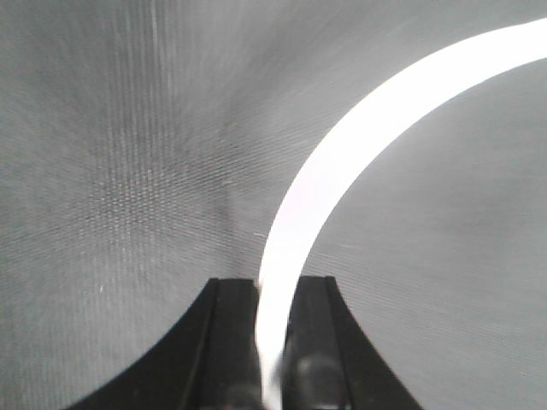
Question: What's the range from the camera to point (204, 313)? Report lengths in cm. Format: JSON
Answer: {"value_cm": 9.5}

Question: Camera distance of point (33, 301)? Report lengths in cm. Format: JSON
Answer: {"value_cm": 18.6}

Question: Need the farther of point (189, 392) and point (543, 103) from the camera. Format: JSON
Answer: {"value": "point (543, 103)"}

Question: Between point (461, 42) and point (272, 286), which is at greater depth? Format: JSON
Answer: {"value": "point (461, 42)"}

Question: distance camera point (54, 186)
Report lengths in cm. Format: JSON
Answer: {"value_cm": 17.8}

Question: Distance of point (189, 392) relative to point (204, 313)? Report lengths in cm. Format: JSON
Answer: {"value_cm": 2.6}

